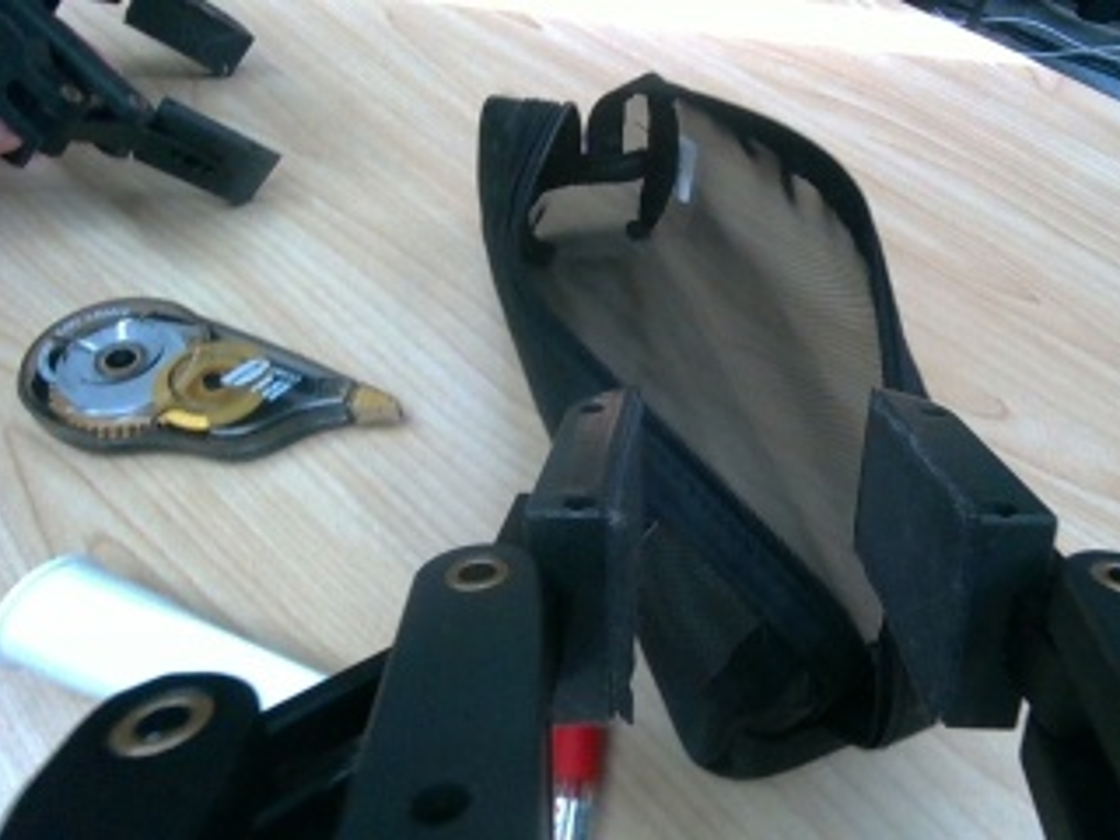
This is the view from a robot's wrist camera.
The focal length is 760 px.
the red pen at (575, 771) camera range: 16.7 centimeters.
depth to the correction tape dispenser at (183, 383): 21.3 centimeters.
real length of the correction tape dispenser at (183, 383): 9.5 centimeters.
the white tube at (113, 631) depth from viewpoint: 16.2 centimeters.
